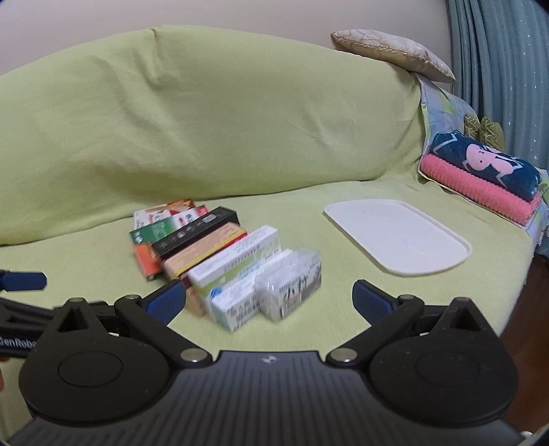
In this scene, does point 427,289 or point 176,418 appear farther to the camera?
point 427,289

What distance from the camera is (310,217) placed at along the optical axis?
0.537 m

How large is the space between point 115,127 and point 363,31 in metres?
1.034

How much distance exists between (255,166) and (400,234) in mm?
394

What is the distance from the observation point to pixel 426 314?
77mm

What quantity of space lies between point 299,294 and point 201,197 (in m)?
0.440

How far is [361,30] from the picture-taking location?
846mm

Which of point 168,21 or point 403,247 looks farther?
point 168,21

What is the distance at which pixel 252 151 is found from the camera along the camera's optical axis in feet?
2.089

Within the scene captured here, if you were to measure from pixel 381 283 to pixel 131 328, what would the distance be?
1.122 ft

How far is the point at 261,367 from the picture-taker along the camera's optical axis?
5.2 centimetres

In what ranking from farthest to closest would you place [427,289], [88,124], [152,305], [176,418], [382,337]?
[88,124]
[427,289]
[152,305]
[382,337]
[176,418]

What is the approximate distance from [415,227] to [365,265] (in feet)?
0.627

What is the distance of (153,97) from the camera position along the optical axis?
0.510m

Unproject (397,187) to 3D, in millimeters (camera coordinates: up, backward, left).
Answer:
(105, -771, -430)

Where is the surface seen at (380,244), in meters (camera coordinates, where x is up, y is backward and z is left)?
(-0.044, -0.412, -0.193)

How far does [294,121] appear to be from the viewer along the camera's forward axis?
0.645m

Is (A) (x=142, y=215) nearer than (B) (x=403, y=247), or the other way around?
(B) (x=403, y=247)

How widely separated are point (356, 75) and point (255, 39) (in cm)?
34.5

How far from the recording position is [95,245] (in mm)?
445

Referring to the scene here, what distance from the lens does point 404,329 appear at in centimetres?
6.9

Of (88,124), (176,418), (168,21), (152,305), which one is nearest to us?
(176,418)

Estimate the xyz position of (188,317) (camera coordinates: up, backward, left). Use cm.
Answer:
(-12.8, -30.5, 10.5)
